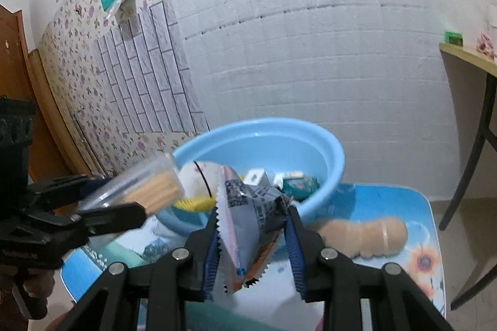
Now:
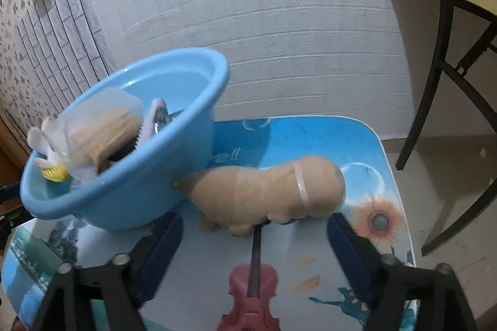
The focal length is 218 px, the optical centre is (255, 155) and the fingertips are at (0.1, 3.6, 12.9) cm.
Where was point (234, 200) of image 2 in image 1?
[345, 240]
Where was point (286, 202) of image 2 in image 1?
[374, 244]
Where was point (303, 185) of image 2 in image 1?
[386, 233]
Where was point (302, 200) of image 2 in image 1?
[384, 244]
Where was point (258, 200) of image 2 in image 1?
[358, 241]
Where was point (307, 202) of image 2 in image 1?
[386, 246]
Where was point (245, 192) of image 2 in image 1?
[352, 235]
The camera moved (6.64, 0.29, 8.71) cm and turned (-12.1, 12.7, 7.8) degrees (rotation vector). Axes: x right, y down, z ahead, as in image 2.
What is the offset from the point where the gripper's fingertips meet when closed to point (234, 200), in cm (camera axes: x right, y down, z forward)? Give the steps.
Same point in image 1: (345, 240)
Lens distortion: too large to triangulate
Depth by eye: about 14.1 cm
Right of the camera = (x - centre x) * depth / focal length = (234 - 255) * 14.1 / 218 = -1.4 cm
Down from the camera = (y - centre y) * depth / focal length = (200 - 155) * 14.1 / 218 = 2.9 cm
Offset = (right, down, depth) - fingertips = (-1.4, 2.9, 14.1) - (0.1, 3.6, 12.9) = (-1.5, -0.7, 1.2) cm
Between the fingers? maybe
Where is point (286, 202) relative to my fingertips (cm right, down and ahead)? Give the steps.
Same point in image 1: (374, 244)
Lens distortion: too large to triangulate
Depth by eye: about 14.0 cm
Right of the camera = (x - centre x) * depth / focal length = (286 - 255) * 14.0 / 218 = 2.0 cm
Down from the camera = (y - centre y) * depth / focal length = (202 - 155) * 14.0 / 218 = 3.0 cm
Offset = (right, down, depth) - fingertips = (2.0, 3.0, 14.0) - (0.1, 3.6, 12.9) = (1.9, -0.6, 1.1) cm
Between the fingers? maybe
